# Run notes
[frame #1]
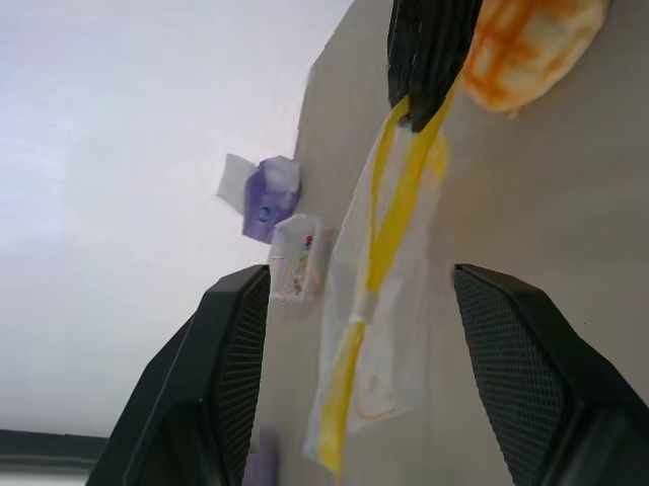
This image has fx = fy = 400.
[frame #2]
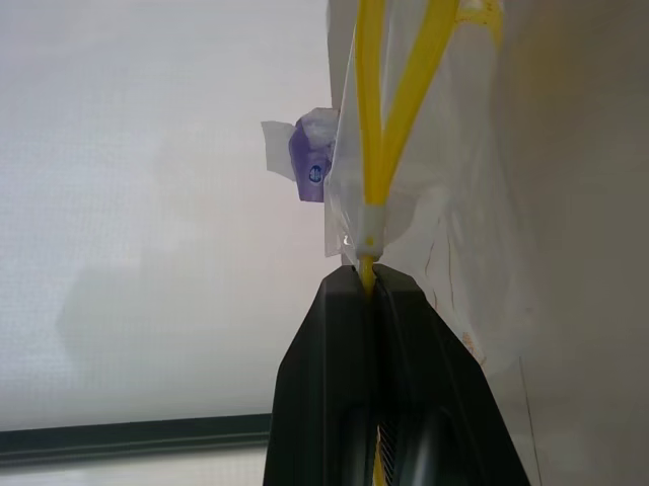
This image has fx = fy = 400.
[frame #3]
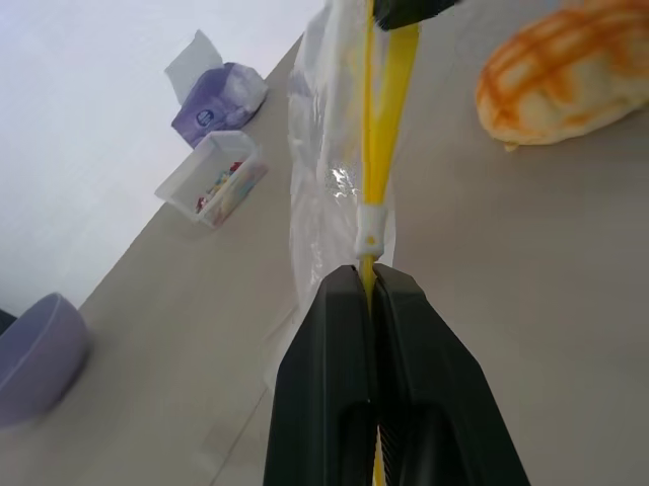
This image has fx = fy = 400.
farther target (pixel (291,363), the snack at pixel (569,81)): the snack at pixel (569,81)
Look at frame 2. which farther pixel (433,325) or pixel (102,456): pixel (102,456)
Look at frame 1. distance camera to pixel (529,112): 24.4 centimeters
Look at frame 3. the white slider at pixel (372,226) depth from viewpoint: 9.1 centimeters
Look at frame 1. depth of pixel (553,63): 22.1 centimeters
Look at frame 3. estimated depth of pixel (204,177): 49.7 centimeters
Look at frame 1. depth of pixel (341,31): 70.6 centimeters
